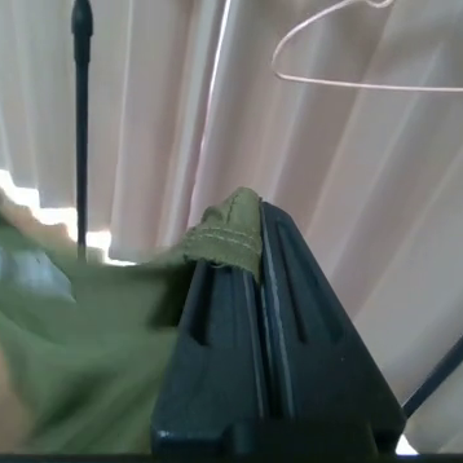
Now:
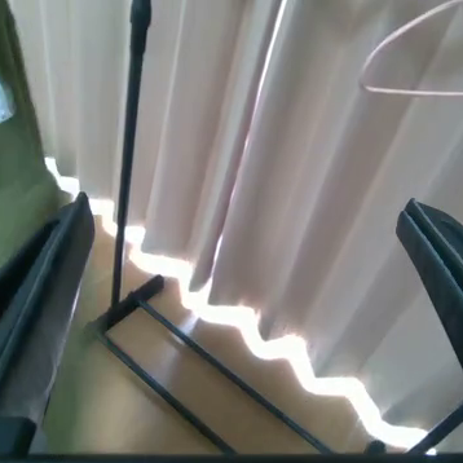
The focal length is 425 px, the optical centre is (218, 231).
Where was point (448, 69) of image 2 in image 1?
[388, 62]
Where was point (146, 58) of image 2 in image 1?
[92, 68]
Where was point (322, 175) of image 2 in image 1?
[279, 170]
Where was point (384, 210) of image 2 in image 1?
[340, 200]
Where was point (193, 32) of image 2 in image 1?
[140, 36]
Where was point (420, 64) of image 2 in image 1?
[363, 58]
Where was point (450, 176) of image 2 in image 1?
[399, 164]
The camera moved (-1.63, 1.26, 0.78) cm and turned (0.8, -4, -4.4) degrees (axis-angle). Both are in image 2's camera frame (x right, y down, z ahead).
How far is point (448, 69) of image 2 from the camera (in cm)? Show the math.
Match in image 1: (388, 62)
Lens distortion: small
Without the rotation = (388, 62) rotated by (-0.8, 4, 4.4) degrees = (435, 79)
Shift in x = 435 - 448 = -13 px
Pixels from centre = 435 - 218 = 217 px
Depth = (focal length × move right - pixels from centre × move ahead) / shift = (425 × (-1.63) - 217 × 0.78) / (-13) = (-692.75 - 169.26) / (-13) = -862.01 / (-13) = 66.3 cm
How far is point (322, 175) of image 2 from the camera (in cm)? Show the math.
Match in image 1: (279, 170)
Lens distortion: small
Without the rotation = (279, 170) rotated by (-0.8, 4, 4.4) degrees = (314, 181)
Shift in x = 314 - 322 = -8 px, too small to triangulate
Depth by eye ≈ 90.3 cm
